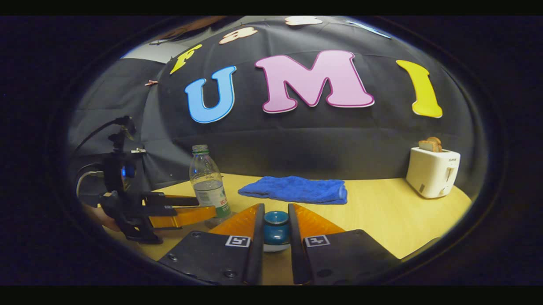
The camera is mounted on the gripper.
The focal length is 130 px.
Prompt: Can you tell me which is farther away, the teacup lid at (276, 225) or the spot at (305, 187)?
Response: Farther: the spot at (305, 187)

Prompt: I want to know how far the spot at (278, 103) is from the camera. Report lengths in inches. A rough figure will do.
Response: Approximately 17 inches.

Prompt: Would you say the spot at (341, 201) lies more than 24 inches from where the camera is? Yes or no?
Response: no

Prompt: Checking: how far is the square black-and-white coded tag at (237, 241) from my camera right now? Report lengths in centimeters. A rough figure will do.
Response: Roughly 6 centimeters from the viewpoint.

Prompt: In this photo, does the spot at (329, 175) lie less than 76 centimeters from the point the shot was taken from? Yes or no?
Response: yes

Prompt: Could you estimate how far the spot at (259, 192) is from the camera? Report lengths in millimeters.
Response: 385 millimeters, roughly.

